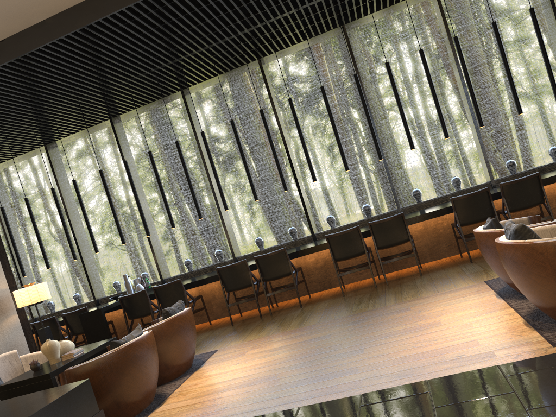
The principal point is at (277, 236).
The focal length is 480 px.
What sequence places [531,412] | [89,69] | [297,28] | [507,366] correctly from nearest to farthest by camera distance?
[531,412]
[507,366]
[89,69]
[297,28]

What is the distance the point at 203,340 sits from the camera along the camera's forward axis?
6.23 metres

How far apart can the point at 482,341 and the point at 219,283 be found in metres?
4.86

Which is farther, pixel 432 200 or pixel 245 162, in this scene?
pixel 432 200

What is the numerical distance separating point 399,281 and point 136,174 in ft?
18.2

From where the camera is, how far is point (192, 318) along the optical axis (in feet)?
16.0

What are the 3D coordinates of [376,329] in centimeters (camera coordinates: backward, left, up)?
(-427, -87, -82)

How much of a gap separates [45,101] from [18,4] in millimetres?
2345

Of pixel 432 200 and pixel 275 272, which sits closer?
pixel 275 272

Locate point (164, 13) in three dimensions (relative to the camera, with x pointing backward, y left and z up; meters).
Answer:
(-6.19, 1.46, 2.87)

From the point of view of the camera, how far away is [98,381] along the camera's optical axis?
3699 millimetres

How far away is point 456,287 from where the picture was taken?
4.87 metres

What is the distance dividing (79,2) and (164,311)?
11.8ft

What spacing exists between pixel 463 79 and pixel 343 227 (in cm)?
301

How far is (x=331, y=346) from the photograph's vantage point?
4.18m

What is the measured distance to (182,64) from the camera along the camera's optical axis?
24.9 ft

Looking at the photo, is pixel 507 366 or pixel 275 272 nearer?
pixel 507 366

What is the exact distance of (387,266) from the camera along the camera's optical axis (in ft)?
22.6

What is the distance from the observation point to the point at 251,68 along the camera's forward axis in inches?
328

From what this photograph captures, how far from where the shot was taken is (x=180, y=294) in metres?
6.84

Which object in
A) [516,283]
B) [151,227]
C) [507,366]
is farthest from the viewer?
[151,227]

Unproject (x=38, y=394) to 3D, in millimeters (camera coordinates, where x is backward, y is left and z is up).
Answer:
(-3309, 1647, -1084)

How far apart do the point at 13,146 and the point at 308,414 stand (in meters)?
8.27
